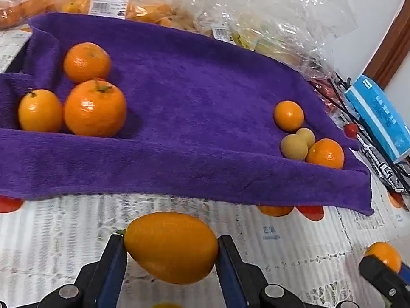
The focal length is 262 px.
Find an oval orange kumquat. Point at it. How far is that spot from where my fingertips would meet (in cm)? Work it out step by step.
Where the fingertips would meet: at (170, 244), depth ≈ 13.1 cm
Oval orange kumquat: at (171, 247), depth ≈ 10.6 cm
Forward = object depth − fingertip depth = 10.6 − 13.1 = -2.5 cm
Right of the fingertips ≈ 0.0 cm
Down from the fingertips ≈ -0.5 cm
Straight-line distance = √(forward² + right² + down²) = √((-2.5)² + 0.0² + (-0.5)²) = 2.5 cm
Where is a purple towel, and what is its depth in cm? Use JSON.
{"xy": [175, 102], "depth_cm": 23.8}
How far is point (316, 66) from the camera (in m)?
0.303
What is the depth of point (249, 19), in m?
0.298
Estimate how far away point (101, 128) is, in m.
0.163
